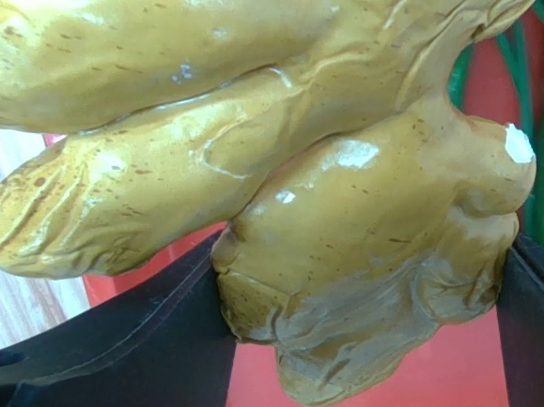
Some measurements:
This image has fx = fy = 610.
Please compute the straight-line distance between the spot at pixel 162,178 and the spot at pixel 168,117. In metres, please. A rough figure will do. Around 0.01 m.
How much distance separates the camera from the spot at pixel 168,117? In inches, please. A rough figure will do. Depth: 4 in.
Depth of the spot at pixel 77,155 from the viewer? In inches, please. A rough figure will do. Somewhere near 4 in.
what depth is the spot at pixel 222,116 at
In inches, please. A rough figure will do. It's roughly 4 in from the lens.
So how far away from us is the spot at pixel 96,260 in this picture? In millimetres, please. It's roughly 101 mm from the lens.
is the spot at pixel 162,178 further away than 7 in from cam Nope
